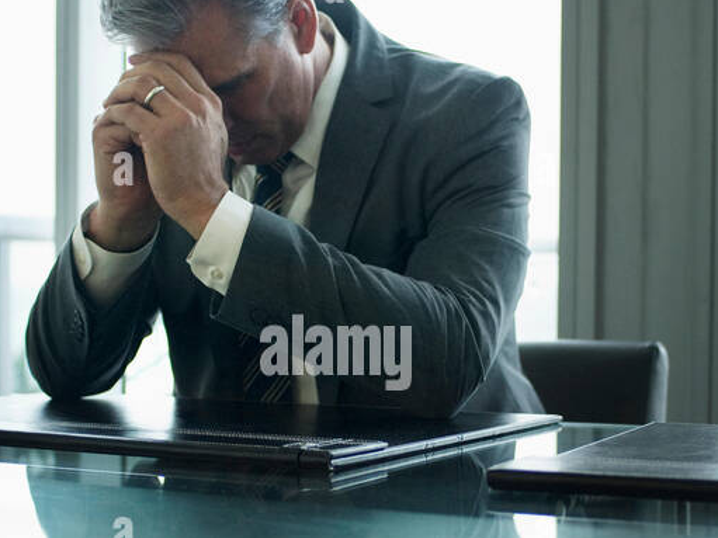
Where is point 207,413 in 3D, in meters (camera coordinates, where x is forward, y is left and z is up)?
(1.17, 0.14, -0.14)

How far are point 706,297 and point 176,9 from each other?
65.5 inches

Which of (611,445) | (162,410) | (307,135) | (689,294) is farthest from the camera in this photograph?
(689,294)

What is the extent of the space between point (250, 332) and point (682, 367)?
1.75 m

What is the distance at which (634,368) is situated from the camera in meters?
1.84

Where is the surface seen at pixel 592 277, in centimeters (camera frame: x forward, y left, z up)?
(294, -54, -2)

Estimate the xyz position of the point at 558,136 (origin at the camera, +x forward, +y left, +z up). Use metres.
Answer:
(2.99, -0.46, 0.30)

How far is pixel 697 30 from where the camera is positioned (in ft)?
9.48

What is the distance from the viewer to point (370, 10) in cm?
349

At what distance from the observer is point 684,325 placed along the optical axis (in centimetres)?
286

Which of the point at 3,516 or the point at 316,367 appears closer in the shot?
the point at 3,516

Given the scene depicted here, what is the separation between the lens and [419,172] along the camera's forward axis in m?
1.67

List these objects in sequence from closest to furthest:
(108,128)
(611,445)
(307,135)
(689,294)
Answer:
1. (611,445)
2. (108,128)
3. (307,135)
4. (689,294)

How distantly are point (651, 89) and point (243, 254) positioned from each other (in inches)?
72.7

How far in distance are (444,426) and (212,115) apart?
508 millimetres

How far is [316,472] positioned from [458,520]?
0.62 feet

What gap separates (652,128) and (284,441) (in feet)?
7.14

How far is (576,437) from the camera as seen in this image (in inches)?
44.1

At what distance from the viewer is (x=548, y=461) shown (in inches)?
32.8

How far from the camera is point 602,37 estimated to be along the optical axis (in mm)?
2964

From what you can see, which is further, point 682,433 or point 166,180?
point 166,180

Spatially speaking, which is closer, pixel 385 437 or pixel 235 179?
pixel 385 437

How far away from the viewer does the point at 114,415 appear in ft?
3.79
